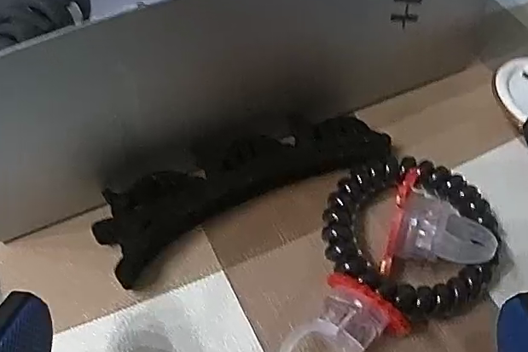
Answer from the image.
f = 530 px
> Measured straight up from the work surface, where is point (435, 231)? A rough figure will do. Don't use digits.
Twenty millimetres
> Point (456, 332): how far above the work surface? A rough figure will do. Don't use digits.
Zero millimetres
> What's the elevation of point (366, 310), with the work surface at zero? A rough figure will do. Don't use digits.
Fifteen millimetres
